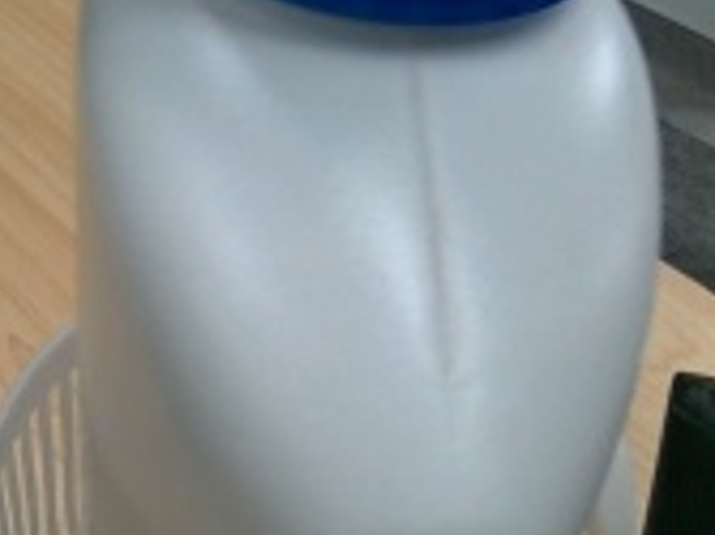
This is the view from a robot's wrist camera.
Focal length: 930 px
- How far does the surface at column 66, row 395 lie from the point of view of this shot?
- 0.195 m.
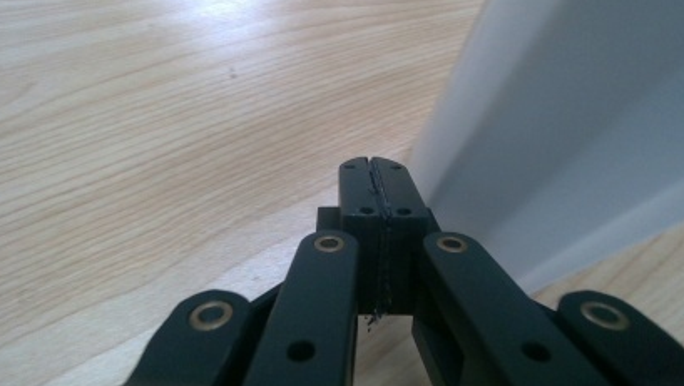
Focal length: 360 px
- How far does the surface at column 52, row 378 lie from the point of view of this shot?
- 0.098 m.
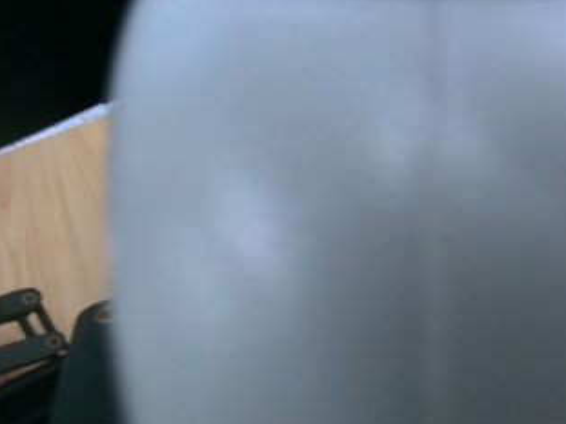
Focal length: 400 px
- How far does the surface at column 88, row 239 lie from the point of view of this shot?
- 0.273 m.
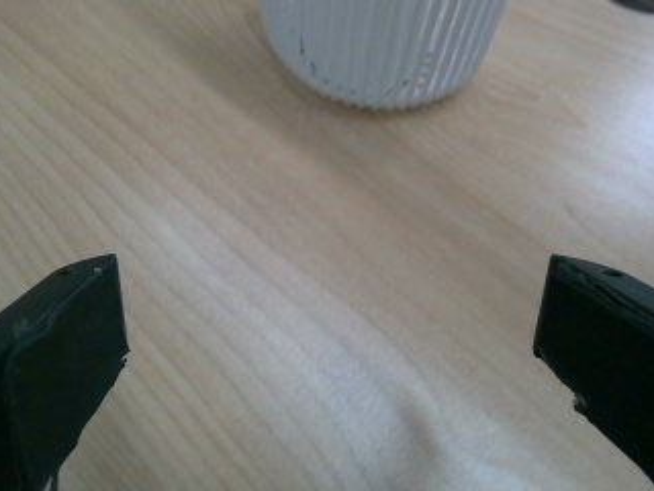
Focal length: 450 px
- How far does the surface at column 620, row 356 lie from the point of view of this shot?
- 0.076 m.
